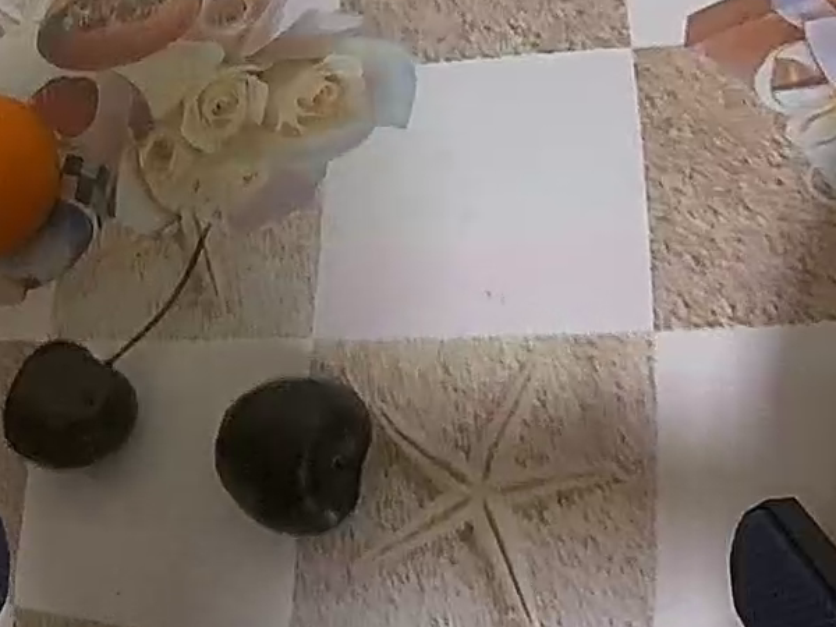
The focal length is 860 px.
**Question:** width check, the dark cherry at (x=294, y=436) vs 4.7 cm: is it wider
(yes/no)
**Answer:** no

